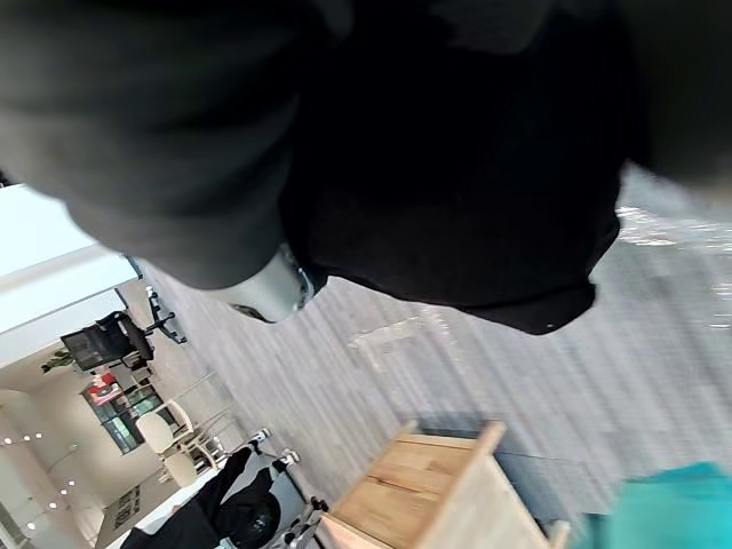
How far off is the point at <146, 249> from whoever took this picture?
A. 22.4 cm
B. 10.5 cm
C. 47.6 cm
B

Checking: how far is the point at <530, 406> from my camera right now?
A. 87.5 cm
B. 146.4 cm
A

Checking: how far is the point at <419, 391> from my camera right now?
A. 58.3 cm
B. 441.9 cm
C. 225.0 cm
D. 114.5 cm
D

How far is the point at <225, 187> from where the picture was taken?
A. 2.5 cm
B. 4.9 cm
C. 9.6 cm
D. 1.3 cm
C

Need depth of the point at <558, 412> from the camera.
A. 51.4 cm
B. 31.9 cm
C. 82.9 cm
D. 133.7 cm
C

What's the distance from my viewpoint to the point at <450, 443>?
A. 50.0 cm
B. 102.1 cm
B

